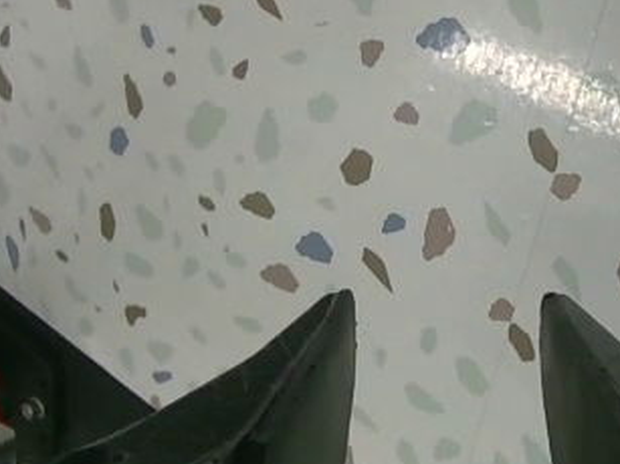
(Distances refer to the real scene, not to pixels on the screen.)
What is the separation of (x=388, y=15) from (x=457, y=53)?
0.029 meters

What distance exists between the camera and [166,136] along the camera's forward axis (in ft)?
1.164

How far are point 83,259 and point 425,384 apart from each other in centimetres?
21.2

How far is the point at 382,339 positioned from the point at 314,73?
102mm

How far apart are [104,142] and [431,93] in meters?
0.189

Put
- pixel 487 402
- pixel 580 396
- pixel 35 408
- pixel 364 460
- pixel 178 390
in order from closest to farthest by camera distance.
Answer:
pixel 580 396 < pixel 487 402 < pixel 364 460 < pixel 178 390 < pixel 35 408

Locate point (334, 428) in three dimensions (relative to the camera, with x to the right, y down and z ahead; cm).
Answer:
(0.4, 3.0, 12.3)

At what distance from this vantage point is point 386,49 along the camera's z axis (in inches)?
10.32

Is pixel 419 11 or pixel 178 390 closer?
pixel 419 11

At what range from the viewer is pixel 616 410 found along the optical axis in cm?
8.4

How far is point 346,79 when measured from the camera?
27.7 cm

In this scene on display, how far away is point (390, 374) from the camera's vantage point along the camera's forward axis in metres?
0.303

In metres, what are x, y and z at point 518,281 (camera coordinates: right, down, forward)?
(0.067, 0.016, 0.252)

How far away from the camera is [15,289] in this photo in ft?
1.615

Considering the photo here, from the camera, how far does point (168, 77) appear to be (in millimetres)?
342

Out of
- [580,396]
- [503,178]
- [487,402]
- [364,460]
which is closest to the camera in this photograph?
[580,396]

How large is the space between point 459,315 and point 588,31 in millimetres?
108

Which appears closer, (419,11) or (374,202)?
(419,11)

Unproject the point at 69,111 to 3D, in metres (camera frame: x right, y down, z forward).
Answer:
(-0.112, -0.057, 0.400)

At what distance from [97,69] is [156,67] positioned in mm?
41

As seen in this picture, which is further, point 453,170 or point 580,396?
point 453,170

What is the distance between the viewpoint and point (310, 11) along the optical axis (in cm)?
28.0

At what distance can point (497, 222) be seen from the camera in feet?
0.823
